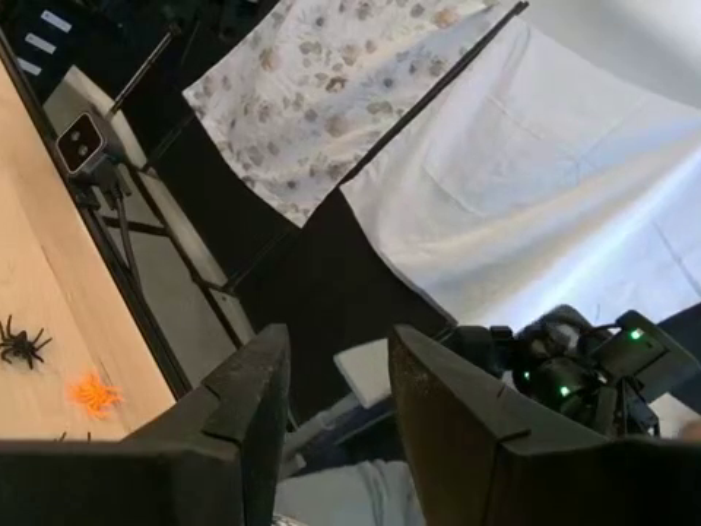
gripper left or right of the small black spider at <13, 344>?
right
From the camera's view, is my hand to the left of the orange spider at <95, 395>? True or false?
false
